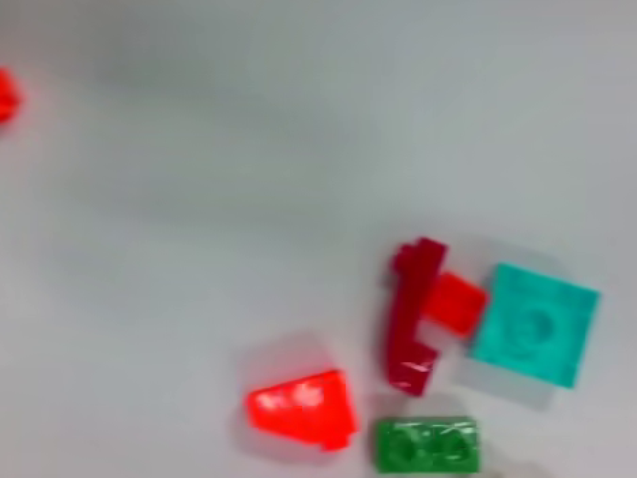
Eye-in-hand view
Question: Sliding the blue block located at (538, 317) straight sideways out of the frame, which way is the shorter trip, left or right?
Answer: right

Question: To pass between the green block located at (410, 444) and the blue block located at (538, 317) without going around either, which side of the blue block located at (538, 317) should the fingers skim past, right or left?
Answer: left

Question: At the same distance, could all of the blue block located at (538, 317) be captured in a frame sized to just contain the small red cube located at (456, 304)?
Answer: no

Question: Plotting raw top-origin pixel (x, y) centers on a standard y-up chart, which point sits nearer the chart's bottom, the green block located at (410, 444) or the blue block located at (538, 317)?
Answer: the blue block

